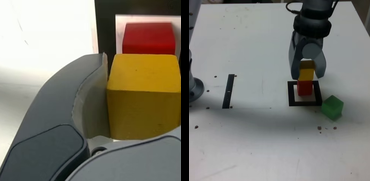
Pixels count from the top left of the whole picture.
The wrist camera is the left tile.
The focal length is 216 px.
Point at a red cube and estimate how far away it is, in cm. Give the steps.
Pixel: (148, 38)
Edge pixels: (123, 38), (175, 38)
Apparent size = 175 - 123 = 52 px
True size ~ 4.0 cm
Depth = focal length * true size / apparent size = 216 * 4.0 / 52 = 16.6 cm
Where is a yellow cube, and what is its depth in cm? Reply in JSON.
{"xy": [144, 95], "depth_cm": 10.7}
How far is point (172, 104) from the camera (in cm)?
10.6
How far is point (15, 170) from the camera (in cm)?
6.4
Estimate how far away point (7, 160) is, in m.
0.067
